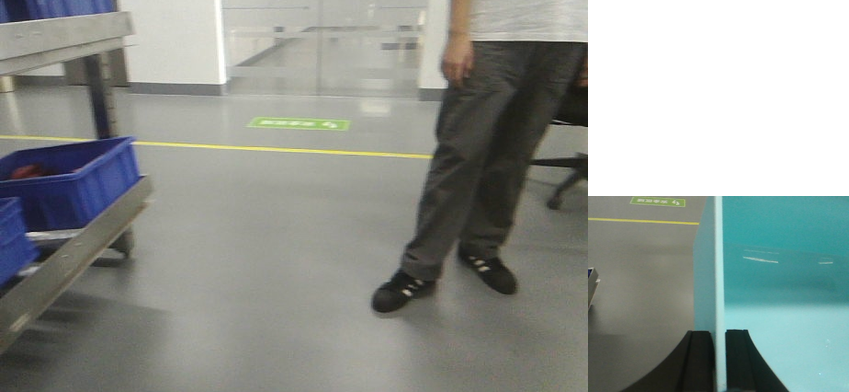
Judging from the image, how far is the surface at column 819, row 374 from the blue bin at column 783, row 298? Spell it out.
nine centimetres
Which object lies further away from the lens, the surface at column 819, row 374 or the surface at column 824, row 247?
the surface at column 824, row 247
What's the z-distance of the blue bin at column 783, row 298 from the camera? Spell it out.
twenty-three centimetres
